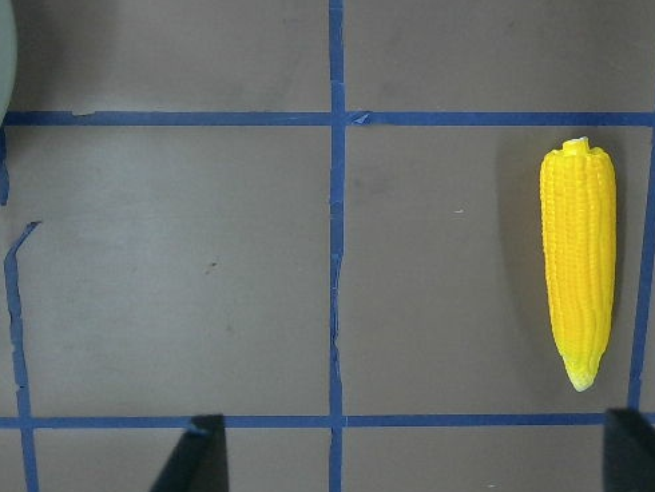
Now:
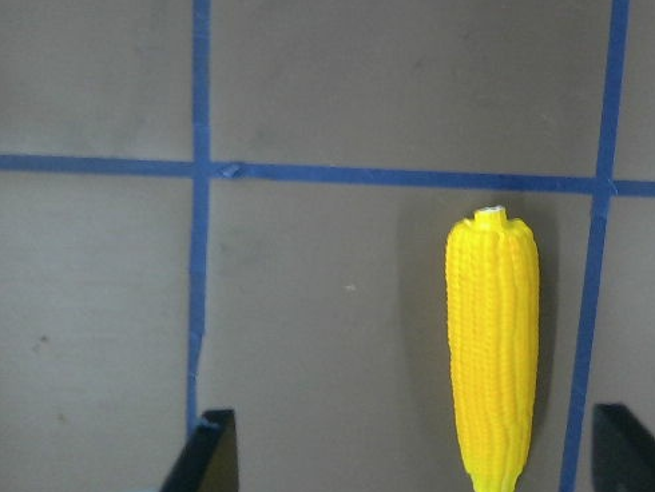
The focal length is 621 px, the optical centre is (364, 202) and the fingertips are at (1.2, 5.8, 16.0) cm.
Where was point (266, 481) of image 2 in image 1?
[395, 373]
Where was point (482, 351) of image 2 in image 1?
[574, 252]
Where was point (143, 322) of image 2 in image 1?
[293, 247]
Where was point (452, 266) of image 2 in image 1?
[547, 186]
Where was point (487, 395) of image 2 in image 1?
[578, 287]
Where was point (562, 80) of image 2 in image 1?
[627, 35]
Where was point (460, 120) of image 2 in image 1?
[546, 70]
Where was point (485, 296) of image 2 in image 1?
[577, 207]
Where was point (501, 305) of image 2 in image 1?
[589, 214]
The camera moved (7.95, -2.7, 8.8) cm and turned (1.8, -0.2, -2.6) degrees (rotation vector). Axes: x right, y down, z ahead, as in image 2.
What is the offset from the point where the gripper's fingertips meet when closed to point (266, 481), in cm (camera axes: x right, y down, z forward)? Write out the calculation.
Match in image 1: (395, 373)
Lens distortion: small
Corrected for the turn = (395, 373) rotated by (-1.8, 0.2, 2.6) degrees = (389, 395)
Shift in x = 389 - 266 = 123 px
Pixels from centre = 389 - 364 = 25 px
Depth = (focal length × move right - pixels from centre × move ahead) / shift = (621 × 7.95 - 25 × 8.8) / 123 = (4936.95 - 220) / 123 = 4716.95 / 123 = 38.3 cm
Right of the camera = (x - centre x) × depth / focal length = (266 - 364) × 38.3 / 621 = -6.0 cm
Down from the camera = (y - centre y) × depth / focal length = (481 - 202) × 38.3 / 621 = 17.2 cm
From the fingertips = (right, down, depth) - fingertips = (-6.0, 17.2, 38.3) - (1.2, 5.8, 16.0) = (-7.2, 11.4, 22.3) cm
Between the fingers? no
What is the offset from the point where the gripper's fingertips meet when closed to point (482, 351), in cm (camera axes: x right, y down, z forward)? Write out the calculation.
Match in image 1: (574, 252)
Lens distortion: small
Corrected for the turn = (574, 252) rotated by (-1.8, 0.2, 2.6) degrees = (574, 281)
Shift in x = 574 - 482 = 92 px
Pixels from centre = 574 - 364 = 210 px
Depth = (focal length × move right - pixels from centre × move ahead) / shift = (621 × 7.95 - 210 × 8.8) / 92 = (4936.95 - 1848) / 92 = 3088.95 / 92 = 33.6 cm
Right of the camera = (x - centre x) × depth / focal length = (482 - 364) × 33.6 / 621 = 6.4 cm
Down from the camera = (y - centre y) × depth / focal length = (351 - 202) × 33.6 / 621 = 8.1 cm
From the fingertips = (right, down, depth) - fingertips = (6.4, 8.1, 33.6) - (1.2, 5.8, 16.0) = (5.2, 2.3, 17.6) cm
Between the fingers? no
